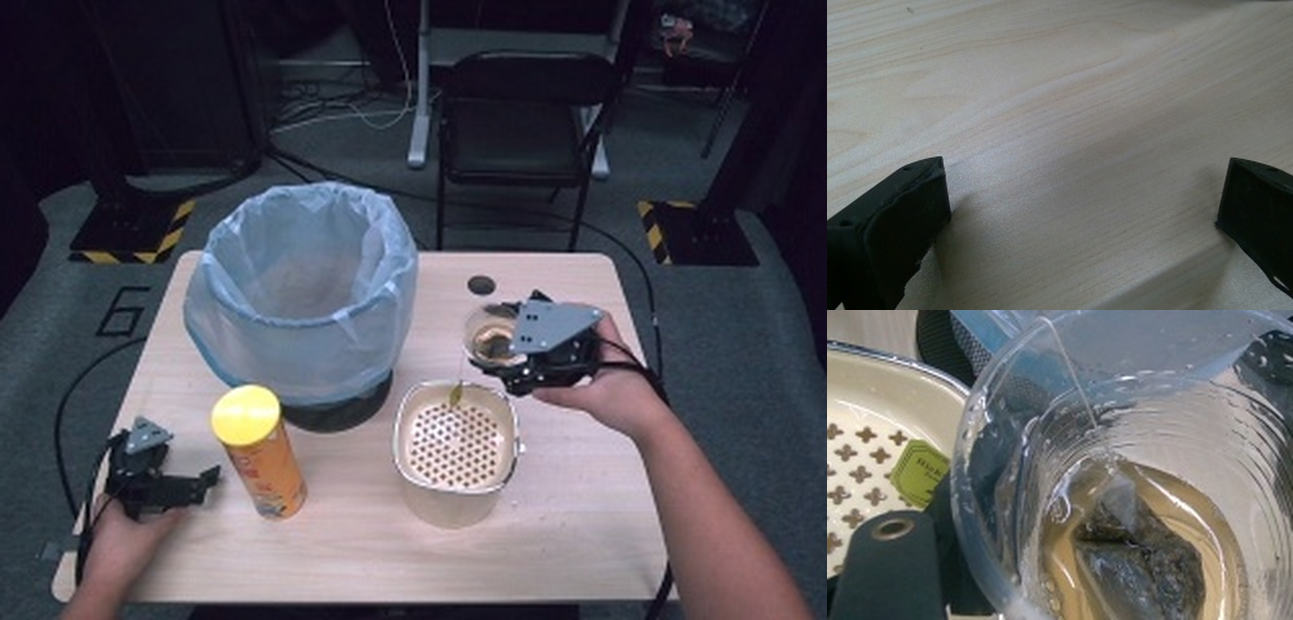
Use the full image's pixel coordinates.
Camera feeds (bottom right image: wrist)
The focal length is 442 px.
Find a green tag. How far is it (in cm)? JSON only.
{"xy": [917, 470], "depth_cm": 18.7}
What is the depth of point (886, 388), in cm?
18.8
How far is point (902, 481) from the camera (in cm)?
18.1
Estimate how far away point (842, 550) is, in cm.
16.0
